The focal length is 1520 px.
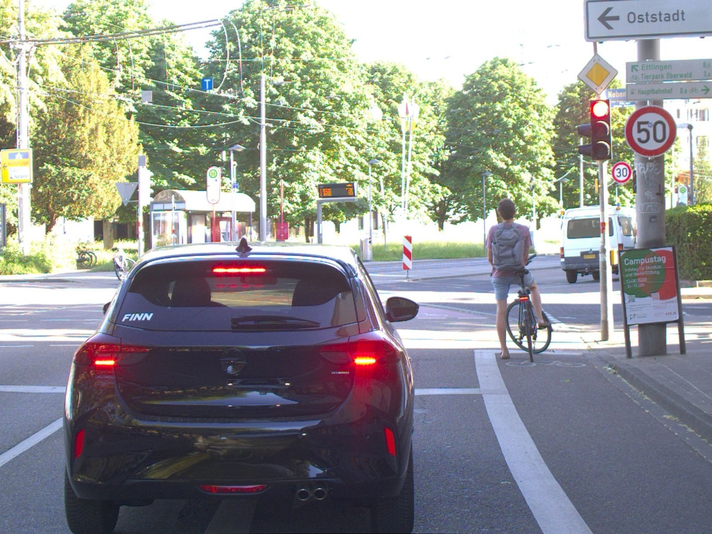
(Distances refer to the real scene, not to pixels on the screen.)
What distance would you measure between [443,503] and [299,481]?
79.2 inches

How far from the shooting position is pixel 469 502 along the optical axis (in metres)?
8.70

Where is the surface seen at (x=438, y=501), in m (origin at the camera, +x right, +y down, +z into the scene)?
(0.46, 1.32, 8.66)

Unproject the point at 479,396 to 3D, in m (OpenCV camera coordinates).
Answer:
(1.13, 1.18, 13.97)

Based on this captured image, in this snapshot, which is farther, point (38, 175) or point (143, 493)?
point (38, 175)

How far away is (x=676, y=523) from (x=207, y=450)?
270 cm

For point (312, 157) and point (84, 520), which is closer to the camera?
point (84, 520)

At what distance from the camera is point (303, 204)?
247 feet

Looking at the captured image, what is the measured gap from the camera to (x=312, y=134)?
3074 inches

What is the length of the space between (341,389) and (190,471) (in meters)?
0.78

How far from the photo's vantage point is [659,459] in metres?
10.2

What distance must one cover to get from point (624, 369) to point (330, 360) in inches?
402

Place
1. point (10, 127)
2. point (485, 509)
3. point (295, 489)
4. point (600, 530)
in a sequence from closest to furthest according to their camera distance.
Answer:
point (295, 489)
point (600, 530)
point (485, 509)
point (10, 127)

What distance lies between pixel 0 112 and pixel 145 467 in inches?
2133

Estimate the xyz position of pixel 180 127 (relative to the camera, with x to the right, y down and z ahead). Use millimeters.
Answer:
(-8828, -6984, 76743)

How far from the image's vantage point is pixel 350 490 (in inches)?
272

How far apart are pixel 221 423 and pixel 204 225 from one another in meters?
55.5

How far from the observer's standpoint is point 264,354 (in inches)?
274

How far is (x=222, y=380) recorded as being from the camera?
696cm

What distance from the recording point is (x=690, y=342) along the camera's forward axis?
792 inches

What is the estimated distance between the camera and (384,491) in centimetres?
699

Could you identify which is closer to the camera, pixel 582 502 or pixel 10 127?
pixel 582 502

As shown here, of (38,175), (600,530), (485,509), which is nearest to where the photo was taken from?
(600,530)
